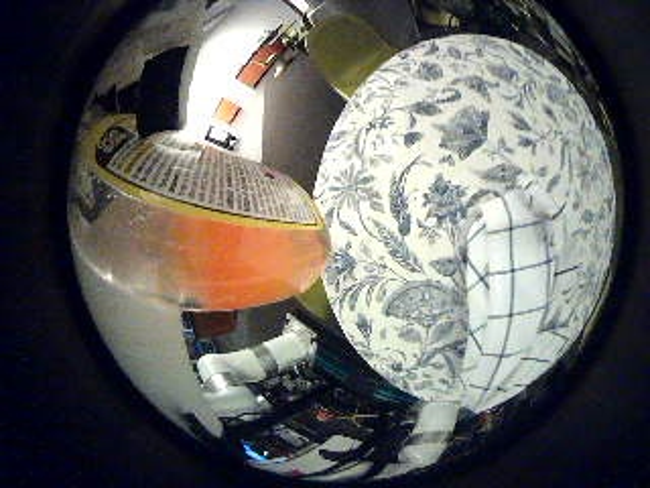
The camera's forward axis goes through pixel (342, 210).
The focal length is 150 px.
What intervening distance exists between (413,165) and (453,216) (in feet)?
0.357

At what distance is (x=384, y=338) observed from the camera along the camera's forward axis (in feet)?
0.698

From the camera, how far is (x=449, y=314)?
173mm

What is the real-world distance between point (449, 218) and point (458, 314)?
0.153 meters

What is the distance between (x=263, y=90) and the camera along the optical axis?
10.502 ft

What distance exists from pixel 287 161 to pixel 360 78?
1.232m

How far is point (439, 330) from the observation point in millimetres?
173

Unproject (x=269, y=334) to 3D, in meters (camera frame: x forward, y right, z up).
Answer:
(1.378, -0.946, -1.610)

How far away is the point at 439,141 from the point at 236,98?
5.268 m

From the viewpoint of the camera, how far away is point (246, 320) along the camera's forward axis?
1.718 m

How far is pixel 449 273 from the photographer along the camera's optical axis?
0.190 meters

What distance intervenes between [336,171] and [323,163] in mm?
46

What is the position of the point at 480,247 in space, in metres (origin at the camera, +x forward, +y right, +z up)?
(0.157, 0.180, -0.058)

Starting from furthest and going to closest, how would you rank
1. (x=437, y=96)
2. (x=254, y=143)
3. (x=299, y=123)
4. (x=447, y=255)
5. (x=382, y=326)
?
(x=254, y=143), (x=299, y=123), (x=437, y=96), (x=382, y=326), (x=447, y=255)

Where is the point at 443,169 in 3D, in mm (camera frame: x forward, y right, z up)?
(222, 161, 56)

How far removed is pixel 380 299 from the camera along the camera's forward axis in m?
0.235

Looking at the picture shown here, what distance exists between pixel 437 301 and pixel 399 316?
0.069 metres

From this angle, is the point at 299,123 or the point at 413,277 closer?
the point at 413,277

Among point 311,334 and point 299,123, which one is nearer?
point 311,334

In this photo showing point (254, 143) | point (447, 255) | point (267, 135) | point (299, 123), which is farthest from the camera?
point (254, 143)

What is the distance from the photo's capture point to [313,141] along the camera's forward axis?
1485 mm

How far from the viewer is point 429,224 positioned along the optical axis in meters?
0.222

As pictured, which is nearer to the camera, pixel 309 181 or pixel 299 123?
pixel 309 181
